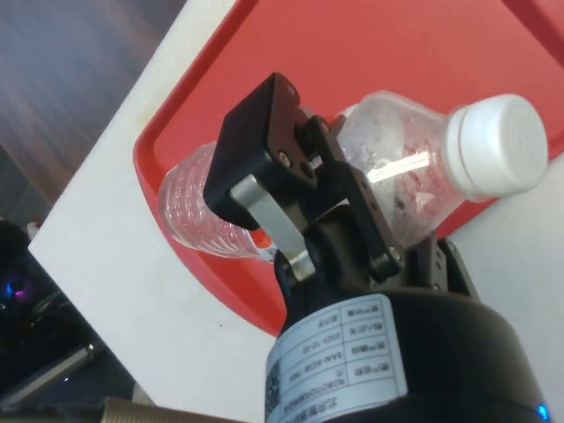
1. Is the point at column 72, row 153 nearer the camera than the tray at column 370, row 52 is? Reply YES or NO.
NO
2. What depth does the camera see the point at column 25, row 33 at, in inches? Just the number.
23.9
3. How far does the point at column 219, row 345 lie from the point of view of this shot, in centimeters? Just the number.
58.5
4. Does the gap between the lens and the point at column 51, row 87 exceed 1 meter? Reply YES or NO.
NO
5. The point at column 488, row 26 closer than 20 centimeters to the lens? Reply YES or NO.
NO
